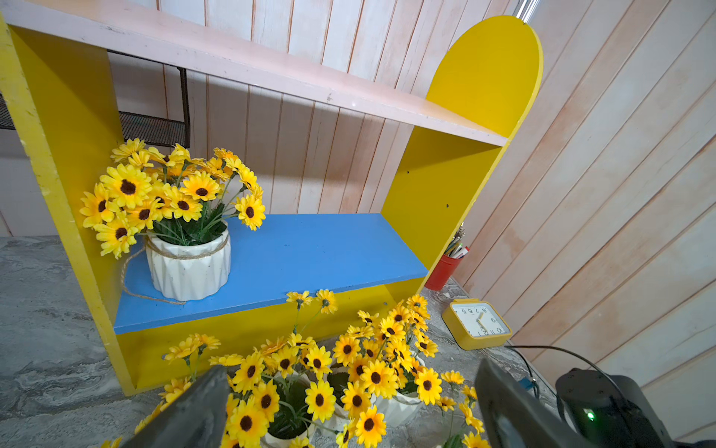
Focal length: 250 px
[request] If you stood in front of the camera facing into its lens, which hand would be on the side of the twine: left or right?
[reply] right
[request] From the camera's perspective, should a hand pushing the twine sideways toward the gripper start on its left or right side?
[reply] left
